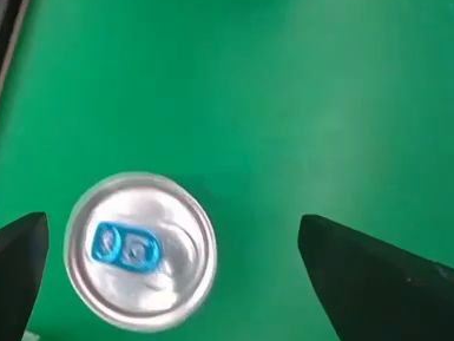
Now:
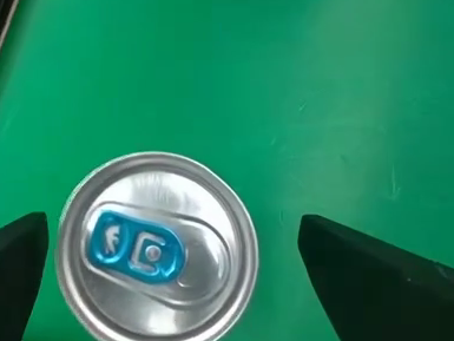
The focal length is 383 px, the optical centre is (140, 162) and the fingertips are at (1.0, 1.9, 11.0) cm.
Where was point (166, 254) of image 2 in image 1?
[149, 250]
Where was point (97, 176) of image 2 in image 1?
[95, 195]
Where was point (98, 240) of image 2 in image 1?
[98, 242]
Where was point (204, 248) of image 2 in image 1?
[178, 245]
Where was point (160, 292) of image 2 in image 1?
[146, 278]
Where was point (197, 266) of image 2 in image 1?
[173, 258]
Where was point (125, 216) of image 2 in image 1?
[117, 224]
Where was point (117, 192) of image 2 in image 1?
[110, 206]
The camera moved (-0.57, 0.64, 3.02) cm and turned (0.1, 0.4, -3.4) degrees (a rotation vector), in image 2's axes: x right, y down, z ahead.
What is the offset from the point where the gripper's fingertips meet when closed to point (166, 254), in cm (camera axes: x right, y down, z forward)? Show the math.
Match in image 1: (149, 250)
Lens distortion: small
With the camera's turn undone = (149, 250) rotated by (-0.1, -0.4, 3.4) degrees = (141, 251)
Disparity in x = 141 - 166 = -25 px
Pixels from centre = 141 - 140 = 1 px
Depth = (focal length · move right - pixels from centre · move ahead) / disparity = (383 · (-0.57) - 1 · 3.02) / (-25) = (-218.31 - 3.02) / (-25) = -221.33 / (-25) = 8.9 cm
Right of the camera = (x - centre x) · depth / focal length = (166 - 140) · 8.9 / 383 = 0.6 cm
Down from the camera = (y - centre y) · depth / focal length = (254 - 162) · 8.9 / 383 = 2.1 cm
Offset = (right, down, depth) - fingertips = (0.6, 2.1, 8.9) - (1.0, 1.9, 11.0) = (-0.4, 0.2, -2.1) cm
Would closing now pinch that exact spot? yes
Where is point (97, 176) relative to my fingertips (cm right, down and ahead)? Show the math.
Match in image 1: (95, 195)
Lens distortion: small
With the camera's turn undone = (95, 195) rotated by (-0.1, -0.4, 3.4) degrees = (90, 193)
Disparity in y = 193 - 176 = 17 px
Pixels from centre = 193 - 162 = 31 px
Depth = (focal length · move down - pixels from centre · move ahead) / disparity = (383 · 0.64 - 31 · 3.02) / 17 = (245.12 - 93.62) / 17 = 151.5 / 17 = 8.9 cm
Right of the camera = (x - centre x) · depth / focal length = (97 - 140) · 8.9 / 383 = -1.0 cm
Down from the camera = (y - centre y) · depth / focal length = (176 - 162) · 8.9 / 383 = 0.3 cm
Offset = (right, down, depth) - fingertips = (-1.0, 0.3, 8.9) - (1.0, 1.9, 11.0) = (-2.0, -1.6, -2.1) cm
Would closing now pinch that exact spot? no
